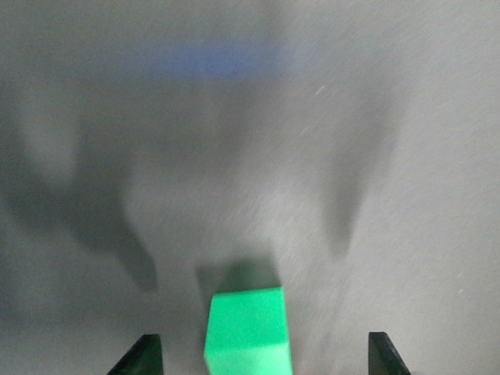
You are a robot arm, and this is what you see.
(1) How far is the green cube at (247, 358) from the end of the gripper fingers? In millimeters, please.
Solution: 17 mm
